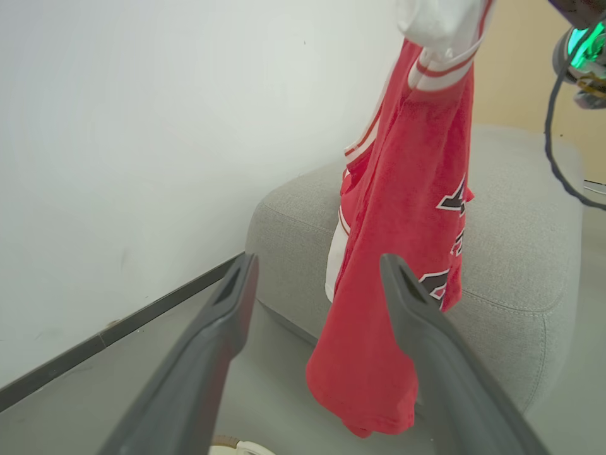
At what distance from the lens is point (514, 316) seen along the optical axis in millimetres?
365

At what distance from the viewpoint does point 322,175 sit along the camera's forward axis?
0.68m

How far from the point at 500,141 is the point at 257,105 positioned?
2.341ft

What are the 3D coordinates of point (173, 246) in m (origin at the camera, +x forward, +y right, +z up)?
(0.812, -0.329, -0.047)

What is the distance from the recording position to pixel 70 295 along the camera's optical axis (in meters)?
0.67

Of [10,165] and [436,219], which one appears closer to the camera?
[436,219]

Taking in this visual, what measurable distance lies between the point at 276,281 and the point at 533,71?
1580 millimetres

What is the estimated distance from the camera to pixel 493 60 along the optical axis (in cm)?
142.1

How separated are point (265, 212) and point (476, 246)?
381mm

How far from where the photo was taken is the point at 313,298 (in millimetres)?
563

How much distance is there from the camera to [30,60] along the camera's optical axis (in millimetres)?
505

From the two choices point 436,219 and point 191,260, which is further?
point 191,260

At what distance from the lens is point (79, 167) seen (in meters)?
0.60

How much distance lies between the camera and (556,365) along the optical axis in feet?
1.22

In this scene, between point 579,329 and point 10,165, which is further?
point 579,329

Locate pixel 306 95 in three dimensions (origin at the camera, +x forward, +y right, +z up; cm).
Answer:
(95.8, 1.3, 40.2)

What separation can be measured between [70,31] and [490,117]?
1.70 metres
